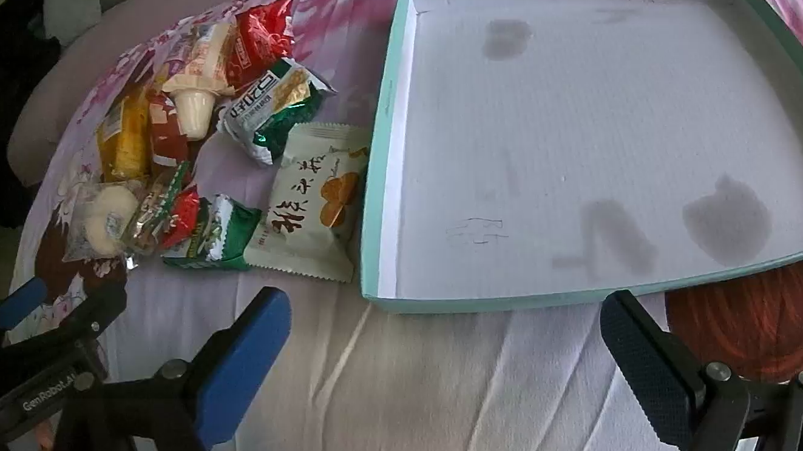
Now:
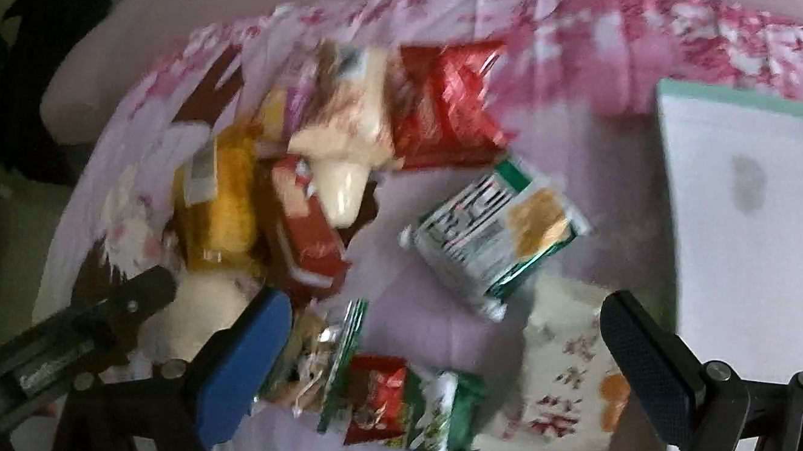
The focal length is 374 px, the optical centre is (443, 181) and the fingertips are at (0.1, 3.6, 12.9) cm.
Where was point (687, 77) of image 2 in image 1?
out of view
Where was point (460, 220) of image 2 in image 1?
[247, 102]
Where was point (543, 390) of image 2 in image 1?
[282, 198]
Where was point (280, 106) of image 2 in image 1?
[165, 73]
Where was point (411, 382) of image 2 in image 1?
[204, 206]
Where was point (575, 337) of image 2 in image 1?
[309, 158]
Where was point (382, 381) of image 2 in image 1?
[181, 199]
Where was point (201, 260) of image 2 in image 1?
[110, 176]
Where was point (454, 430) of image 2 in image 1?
[231, 242]
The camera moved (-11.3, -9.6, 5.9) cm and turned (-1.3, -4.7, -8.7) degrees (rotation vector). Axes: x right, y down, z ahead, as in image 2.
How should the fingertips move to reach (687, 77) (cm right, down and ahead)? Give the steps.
Same point in image 1: out of view, so can't triangulate
Depth by eye: about 22.2 cm
Right of the camera: about 17.8 cm
Down from the camera: about -7.6 cm
From the fingertips = (right, down, depth) - fingertips = (17.8, -7.6, 22.2) - (0.1, 3.6, 12.9) = (17.7, -11.2, 9.3) cm
Would the fingertips close on that exact spot? no
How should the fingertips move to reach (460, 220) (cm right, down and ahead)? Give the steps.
Same point in image 1: (247, 102)
Lens distortion: too large to triangulate
Depth by eye: about 17.6 cm
Right of the camera = (x - centre x) * depth / focal length = (460 - 443) * 17.6 / 374 = 0.8 cm
Down from the camera = (y - centre y) * depth / focal length = (220 - 181) * 17.6 / 374 = 1.8 cm
From the fingertips = (right, down, depth) - fingertips = (0.8, 1.8, 17.6) - (0.1, 3.6, 12.9) = (0.7, -1.8, 4.7) cm
Would the fingertips close on that exact spot? no
